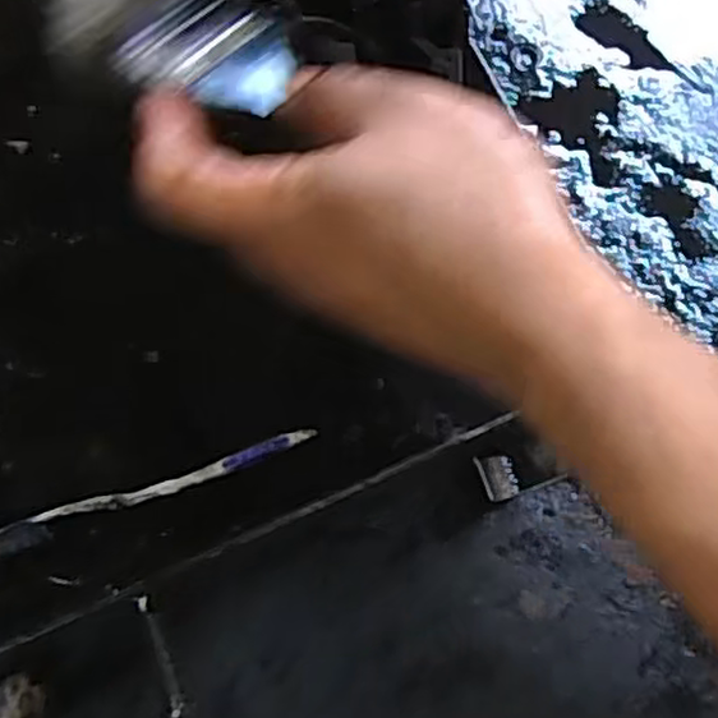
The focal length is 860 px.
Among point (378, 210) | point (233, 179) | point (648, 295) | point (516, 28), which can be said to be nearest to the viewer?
point (378, 210)

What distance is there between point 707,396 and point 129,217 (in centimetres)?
42.5

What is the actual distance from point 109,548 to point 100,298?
148 mm

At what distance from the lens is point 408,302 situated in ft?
0.754

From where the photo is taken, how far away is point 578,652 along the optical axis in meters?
0.453

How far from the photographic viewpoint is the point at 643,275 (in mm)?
519

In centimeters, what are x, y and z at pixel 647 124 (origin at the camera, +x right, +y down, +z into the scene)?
(18.9, -15.4, 54.8)

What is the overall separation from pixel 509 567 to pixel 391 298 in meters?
0.283

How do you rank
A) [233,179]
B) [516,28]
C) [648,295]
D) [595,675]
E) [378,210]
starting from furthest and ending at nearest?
[516,28], [648,295], [595,675], [233,179], [378,210]

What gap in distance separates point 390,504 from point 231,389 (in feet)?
0.375

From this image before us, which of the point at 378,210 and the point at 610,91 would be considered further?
the point at 610,91

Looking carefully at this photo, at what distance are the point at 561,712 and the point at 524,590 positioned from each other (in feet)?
0.211

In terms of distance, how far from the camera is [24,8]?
0.603 metres

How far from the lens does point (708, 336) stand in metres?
0.502

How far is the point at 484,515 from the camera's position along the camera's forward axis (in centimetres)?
47.9

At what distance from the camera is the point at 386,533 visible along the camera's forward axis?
483mm

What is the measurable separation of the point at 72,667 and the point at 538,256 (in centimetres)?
38.0

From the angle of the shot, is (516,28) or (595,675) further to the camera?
(516,28)

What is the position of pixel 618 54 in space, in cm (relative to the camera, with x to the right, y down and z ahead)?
(17.6, -20.6, 56.5)

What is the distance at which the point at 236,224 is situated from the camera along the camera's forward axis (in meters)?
0.249

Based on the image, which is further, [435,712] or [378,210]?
[435,712]

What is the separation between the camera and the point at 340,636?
47.5 cm

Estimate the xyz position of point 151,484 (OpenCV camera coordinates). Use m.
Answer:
(-0.114, 0.070, 0.493)
